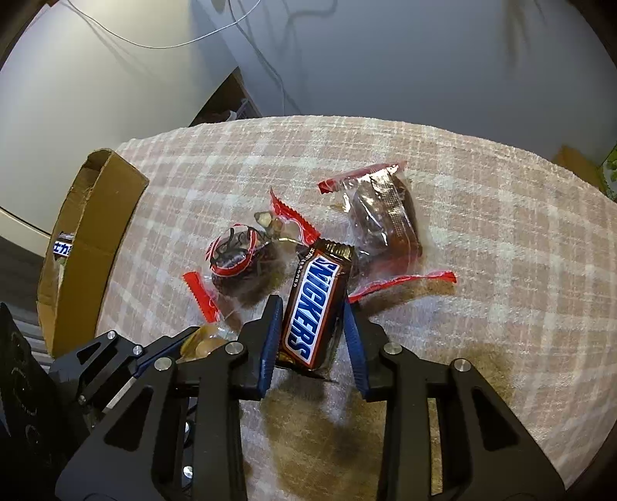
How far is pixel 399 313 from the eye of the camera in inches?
4.72

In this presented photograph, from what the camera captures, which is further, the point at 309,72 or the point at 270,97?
the point at 270,97

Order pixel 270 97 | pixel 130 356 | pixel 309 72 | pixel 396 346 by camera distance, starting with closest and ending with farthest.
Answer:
pixel 396 346
pixel 130 356
pixel 309 72
pixel 270 97

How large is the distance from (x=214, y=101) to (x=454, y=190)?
2.392 feet

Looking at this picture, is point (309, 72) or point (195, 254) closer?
point (195, 254)

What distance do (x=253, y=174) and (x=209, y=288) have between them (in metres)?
0.095

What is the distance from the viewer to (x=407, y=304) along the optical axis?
0.394 ft

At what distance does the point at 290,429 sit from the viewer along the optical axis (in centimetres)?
11.2

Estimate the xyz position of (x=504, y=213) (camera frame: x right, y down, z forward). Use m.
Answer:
(0.127, -0.020, 0.116)

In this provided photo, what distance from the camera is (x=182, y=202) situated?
19.5cm

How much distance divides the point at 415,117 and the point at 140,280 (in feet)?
2.273

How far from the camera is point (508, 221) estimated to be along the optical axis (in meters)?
0.113

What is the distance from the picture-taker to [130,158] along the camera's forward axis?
0.274m

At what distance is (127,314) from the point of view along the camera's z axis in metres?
0.175

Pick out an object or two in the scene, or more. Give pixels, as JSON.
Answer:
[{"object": "cardboard box", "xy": [89, 247]}]

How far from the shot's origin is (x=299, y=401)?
11.8cm

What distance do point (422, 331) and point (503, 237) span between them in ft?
0.259

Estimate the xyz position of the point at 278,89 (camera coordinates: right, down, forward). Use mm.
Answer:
(-95, -472, 615)
